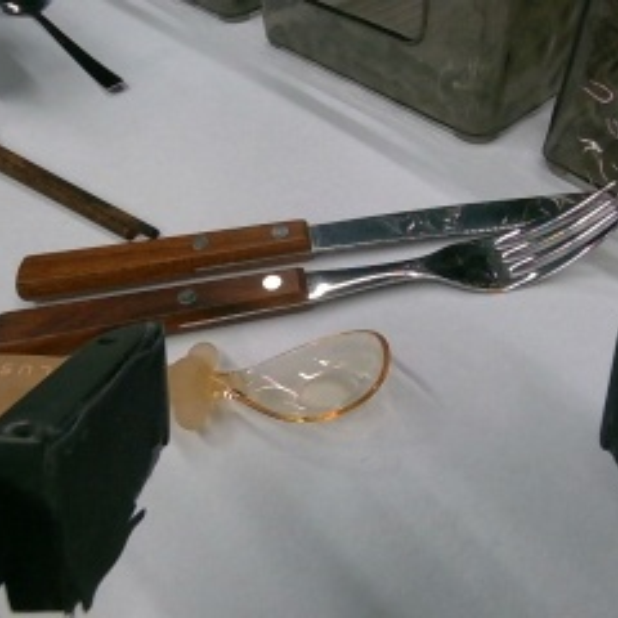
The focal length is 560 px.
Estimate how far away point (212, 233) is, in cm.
18.9
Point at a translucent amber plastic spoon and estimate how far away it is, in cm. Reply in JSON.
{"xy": [312, 382], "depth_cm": 15.6}
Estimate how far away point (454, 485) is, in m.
0.138
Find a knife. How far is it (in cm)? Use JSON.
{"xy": [96, 269], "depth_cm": 18.1}
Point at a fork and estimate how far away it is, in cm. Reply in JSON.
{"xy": [500, 263], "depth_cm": 18.0}
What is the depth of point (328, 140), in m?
0.237
